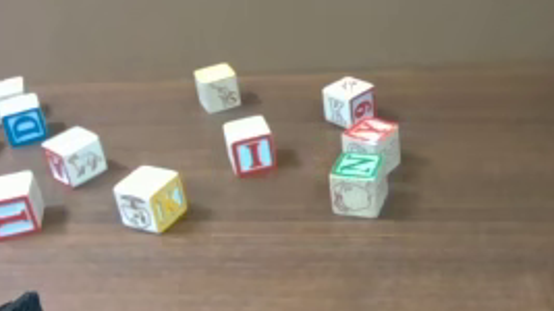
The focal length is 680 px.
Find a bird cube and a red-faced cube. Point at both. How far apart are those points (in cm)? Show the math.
Bird cube: at (150, 191), depth ~ 41.9 cm
Red-faced cube: at (250, 146), depth ~ 47.5 cm
Difference across the image ~ 5.7 cm
Depth difference = 47.5 - 41.9 = 5.6 cm
Total distance = sqrt(difference across the image**2 + depth difference**2) = sqrt(5.7**2 + 5.6**2) = 8.0 cm
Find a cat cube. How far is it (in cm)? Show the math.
Pixel: (75, 156)
Opposite edges: (50, 169), (100, 144)
Size in pixels = sqrt((100 - 50)**2 + (169 - 144)**2) = 56 px
Physical size ~ 3.9 cm
Depth = focal length * physical size / size in pixels = 680 * 3.9 / 56 = 47.4 cm
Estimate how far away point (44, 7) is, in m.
0.628
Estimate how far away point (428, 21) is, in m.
0.615
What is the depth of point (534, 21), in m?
0.609
